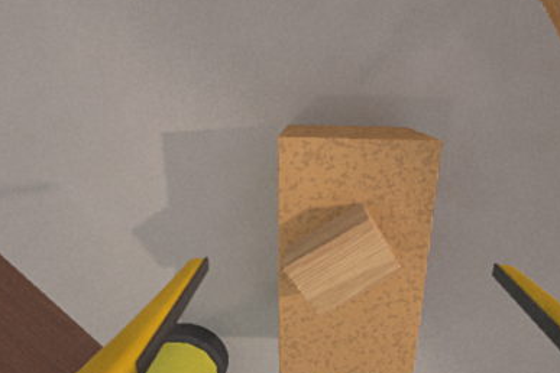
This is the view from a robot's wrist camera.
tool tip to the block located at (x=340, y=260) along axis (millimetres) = 83
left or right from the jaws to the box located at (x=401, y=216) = right
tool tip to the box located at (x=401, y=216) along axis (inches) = 4
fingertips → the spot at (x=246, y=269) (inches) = 9
